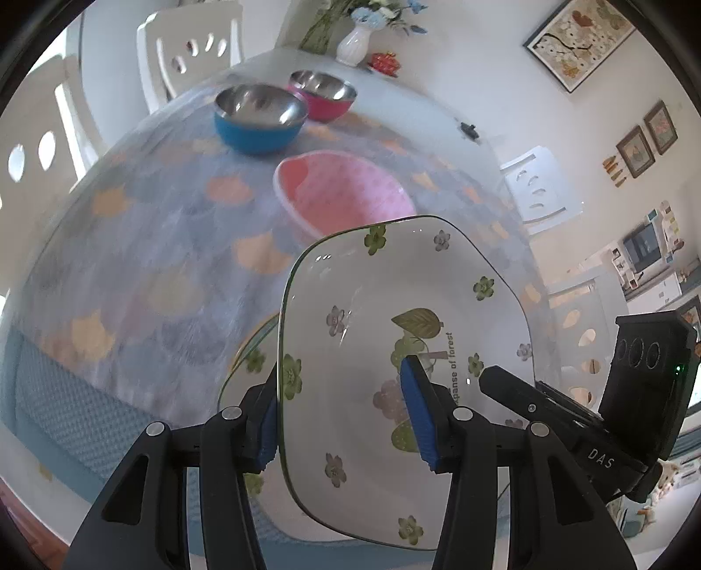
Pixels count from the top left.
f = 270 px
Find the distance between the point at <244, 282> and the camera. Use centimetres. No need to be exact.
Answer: 23
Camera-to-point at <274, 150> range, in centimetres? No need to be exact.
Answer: 30
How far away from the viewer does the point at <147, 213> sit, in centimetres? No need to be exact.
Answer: 21
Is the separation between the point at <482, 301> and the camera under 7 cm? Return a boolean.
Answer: False
